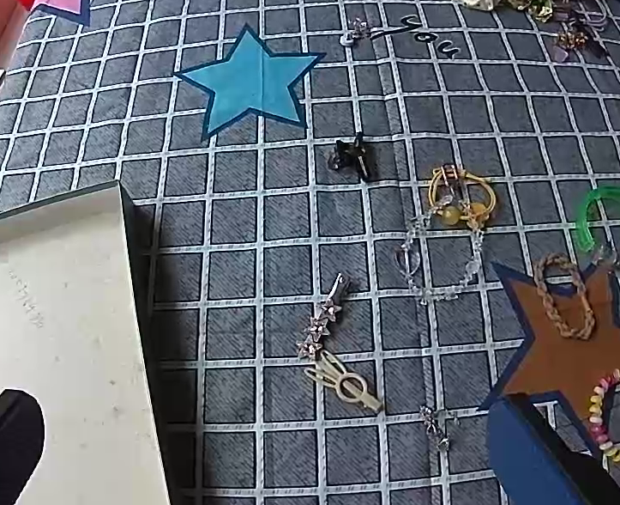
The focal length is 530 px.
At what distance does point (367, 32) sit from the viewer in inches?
18.58

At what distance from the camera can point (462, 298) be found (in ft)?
1.192

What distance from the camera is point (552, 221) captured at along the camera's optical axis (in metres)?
0.386

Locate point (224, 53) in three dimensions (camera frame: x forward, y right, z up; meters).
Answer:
(0.468, -0.078, 0.187)

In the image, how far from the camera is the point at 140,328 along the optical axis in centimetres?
32.6

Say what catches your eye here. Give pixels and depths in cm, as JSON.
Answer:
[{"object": "white-lined open box", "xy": [51, 395], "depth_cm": 33.5}, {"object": "star hairpin", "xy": [325, 318], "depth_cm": 35.4}]

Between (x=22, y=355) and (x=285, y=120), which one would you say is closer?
(x=22, y=355)

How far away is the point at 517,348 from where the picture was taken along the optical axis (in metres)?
0.347

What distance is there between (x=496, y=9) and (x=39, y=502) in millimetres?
603

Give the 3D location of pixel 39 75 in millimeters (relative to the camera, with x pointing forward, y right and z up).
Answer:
(470, -274, 182)

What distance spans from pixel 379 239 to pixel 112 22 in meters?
0.366

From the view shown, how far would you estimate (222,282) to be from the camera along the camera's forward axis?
0.374 m

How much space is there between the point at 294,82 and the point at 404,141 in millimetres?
113

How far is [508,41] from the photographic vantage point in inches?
18.38

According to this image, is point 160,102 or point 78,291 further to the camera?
point 160,102

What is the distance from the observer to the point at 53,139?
1.425 feet

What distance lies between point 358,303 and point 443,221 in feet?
0.303

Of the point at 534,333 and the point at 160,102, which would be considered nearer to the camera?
the point at 534,333
